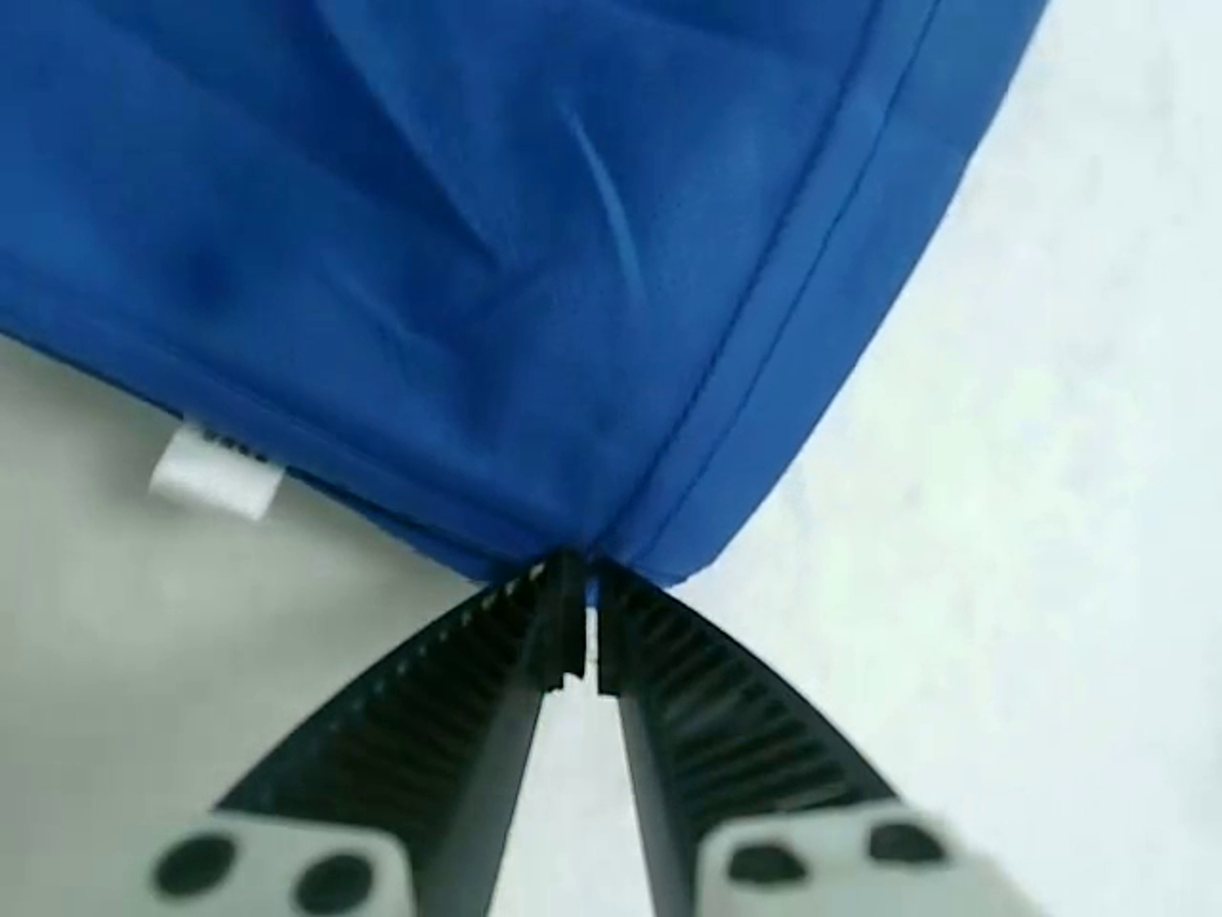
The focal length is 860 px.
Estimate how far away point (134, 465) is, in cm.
12.9
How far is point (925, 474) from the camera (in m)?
0.136
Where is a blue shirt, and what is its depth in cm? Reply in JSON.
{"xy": [518, 251], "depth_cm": 12.8}
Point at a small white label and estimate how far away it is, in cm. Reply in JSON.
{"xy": [216, 472], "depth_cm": 12.1}
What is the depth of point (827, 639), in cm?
13.6
